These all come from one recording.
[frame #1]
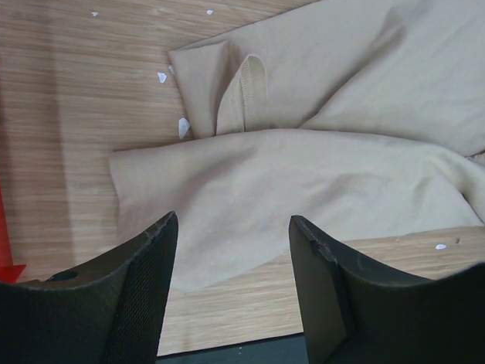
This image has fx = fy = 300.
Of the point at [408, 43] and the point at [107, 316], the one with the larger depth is the point at [408, 43].
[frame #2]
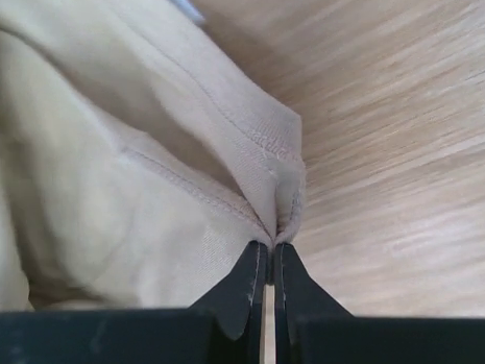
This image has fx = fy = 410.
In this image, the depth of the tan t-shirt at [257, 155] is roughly 17.7 centimeters.
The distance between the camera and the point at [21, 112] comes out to 22.2 centimeters.
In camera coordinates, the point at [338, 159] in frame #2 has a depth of 17.3 centimeters.
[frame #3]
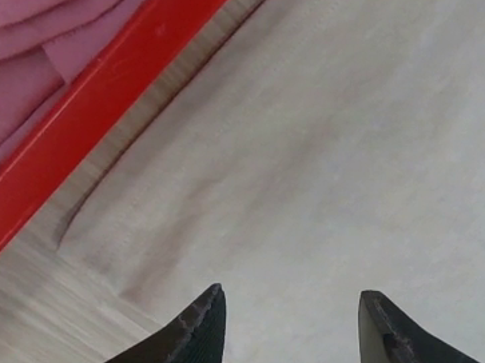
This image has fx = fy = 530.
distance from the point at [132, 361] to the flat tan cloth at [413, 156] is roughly 17.9 centimeters
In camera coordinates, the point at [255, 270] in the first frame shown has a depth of 30.2 centimeters.
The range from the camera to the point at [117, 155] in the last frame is 22.3 centimeters.
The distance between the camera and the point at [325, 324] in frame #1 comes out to 9.2 centimeters.
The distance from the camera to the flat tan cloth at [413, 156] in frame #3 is 23.8 centimeters.
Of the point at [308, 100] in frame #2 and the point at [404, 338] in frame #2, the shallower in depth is the point at [404, 338] in frame #2.
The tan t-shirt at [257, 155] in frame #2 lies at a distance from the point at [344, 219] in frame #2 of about 4.9 centimeters.
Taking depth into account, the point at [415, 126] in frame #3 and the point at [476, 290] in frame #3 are 9.6 centimeters apart.
